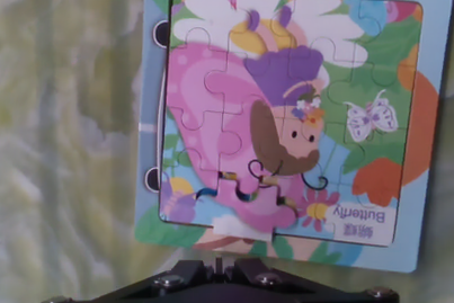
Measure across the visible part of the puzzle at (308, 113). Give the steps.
Physical span: about 14.6 cm
Endpoints: (144, 104), (434, 120)
Apparent span = sqrt((434 - 144)^2 + (120 - 104)^2) = 290 px
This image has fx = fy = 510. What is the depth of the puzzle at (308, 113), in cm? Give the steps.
Distance = focal length * physical span / apparent span = 510 * 14.6 / 290 = 25.7 cm
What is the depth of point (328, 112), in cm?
25.5
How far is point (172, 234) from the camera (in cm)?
27.3
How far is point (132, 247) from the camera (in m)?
0.281
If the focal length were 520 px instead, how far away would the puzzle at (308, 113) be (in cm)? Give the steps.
Distance = focal length * physical span / apparent span = 520 * 14.6 / 290 = 26.2 cm
